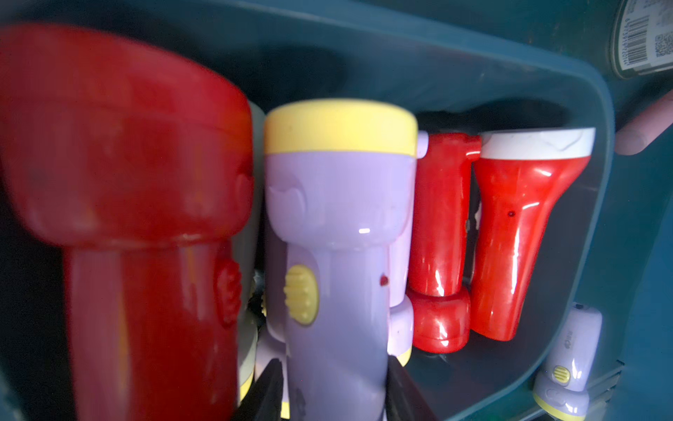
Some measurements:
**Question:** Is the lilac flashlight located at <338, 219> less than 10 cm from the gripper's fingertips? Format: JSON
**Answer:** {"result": true}

